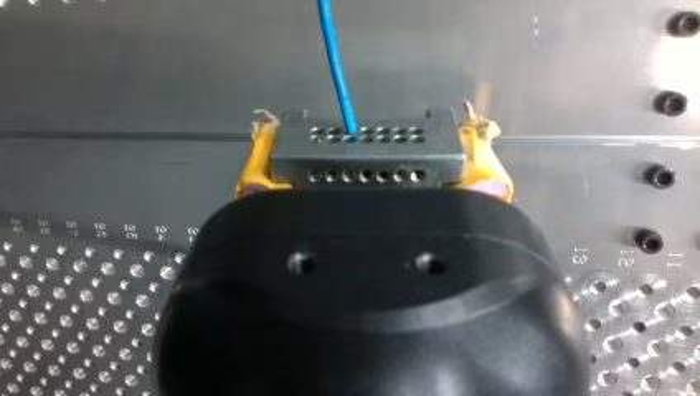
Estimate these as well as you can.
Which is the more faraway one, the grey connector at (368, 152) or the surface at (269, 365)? The grey connector at (368, 152) sits farther back.
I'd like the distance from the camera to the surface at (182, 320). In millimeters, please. Around 76 millimeters.
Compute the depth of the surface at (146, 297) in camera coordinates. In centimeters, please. The surface at (146, 297) sits about 30.4 centimeters away.
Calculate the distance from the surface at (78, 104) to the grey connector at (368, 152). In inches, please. Somewhere around 8.4 inches.
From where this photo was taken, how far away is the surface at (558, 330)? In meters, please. The depth is 0.076 meters.
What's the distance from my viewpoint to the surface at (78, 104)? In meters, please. Looks like 0.267 meters.
